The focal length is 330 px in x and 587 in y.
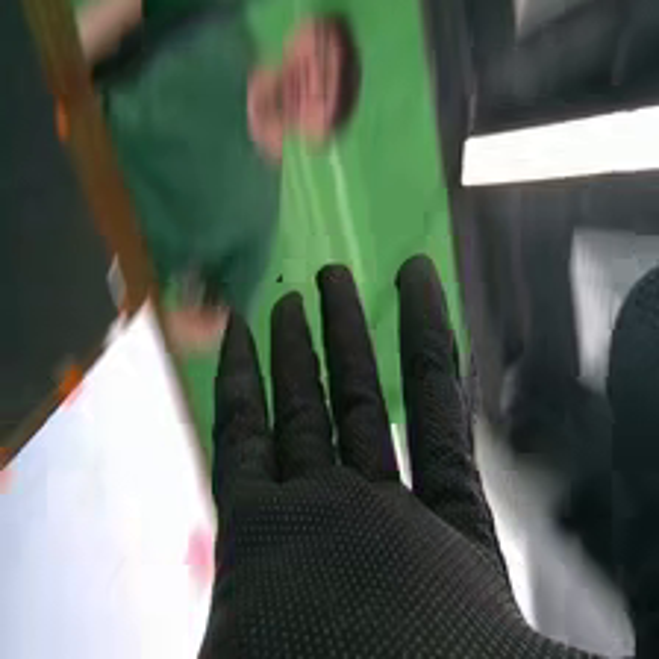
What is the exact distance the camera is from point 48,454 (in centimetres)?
21.1

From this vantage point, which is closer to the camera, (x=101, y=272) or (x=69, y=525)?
(x=69, y=525)

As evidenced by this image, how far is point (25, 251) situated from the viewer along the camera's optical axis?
23.6 centimetres

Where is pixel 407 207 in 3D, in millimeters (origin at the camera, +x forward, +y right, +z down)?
(1574, 354, -319)

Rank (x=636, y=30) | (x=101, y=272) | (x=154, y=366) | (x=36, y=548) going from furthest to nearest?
(x=636, y=30)
(x=154, y=366)
(x=101, y=272)
(x=36, y=548)

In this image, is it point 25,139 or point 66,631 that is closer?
point 66,631

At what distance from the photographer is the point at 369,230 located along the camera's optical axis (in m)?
1.549

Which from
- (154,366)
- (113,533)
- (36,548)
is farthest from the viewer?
(154,366)

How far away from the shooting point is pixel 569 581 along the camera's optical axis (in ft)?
6.759

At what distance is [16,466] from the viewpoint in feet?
0.614

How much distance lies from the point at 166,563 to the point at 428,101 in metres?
1.544

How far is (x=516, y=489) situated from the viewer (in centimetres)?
244.1

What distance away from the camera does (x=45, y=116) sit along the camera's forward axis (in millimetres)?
304

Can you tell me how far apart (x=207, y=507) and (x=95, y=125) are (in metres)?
0.316

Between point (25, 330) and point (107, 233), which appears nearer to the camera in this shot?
point (25, 330)

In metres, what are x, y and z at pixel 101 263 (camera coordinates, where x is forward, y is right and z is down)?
(0.339, -0.238, -0.037)

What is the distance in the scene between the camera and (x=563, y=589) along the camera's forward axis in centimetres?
210.1

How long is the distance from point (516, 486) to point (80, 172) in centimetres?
277.6

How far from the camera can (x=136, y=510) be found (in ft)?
0.958

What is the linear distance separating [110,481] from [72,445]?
0.039 m

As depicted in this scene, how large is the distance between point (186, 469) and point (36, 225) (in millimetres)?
234

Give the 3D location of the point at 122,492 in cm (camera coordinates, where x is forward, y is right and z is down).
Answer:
(27.7, -17.7, 7.8)

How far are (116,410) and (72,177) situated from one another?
0.464 ft
